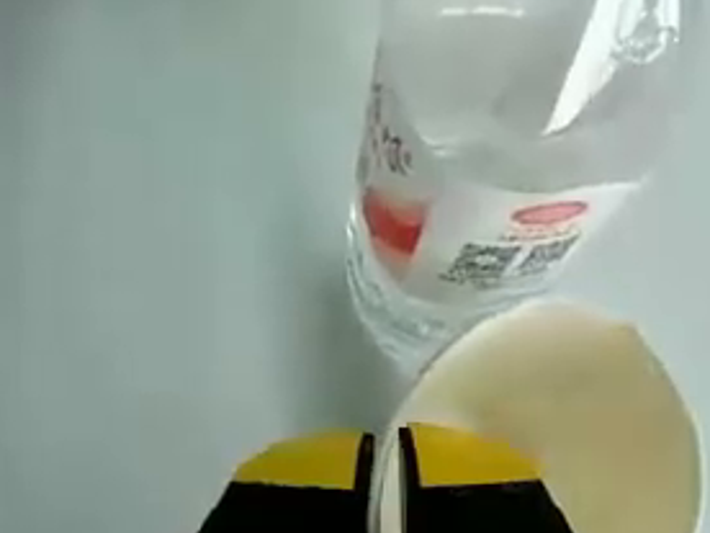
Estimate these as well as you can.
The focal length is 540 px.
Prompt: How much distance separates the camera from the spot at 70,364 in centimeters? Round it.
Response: Somewhere near 16 centimetres.

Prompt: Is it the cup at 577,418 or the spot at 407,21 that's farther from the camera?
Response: I think the cup at 577,418.

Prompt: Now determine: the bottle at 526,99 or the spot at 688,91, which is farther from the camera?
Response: The spot at 688,91 sits farther back.

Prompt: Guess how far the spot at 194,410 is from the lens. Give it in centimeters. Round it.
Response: It's about 16 centimetres away.

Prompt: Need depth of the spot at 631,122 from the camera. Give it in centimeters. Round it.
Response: 7 centimetres or so.

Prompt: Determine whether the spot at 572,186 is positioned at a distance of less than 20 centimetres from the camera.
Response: Yep.

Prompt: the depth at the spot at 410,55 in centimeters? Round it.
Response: Approximately 8 centimetres.

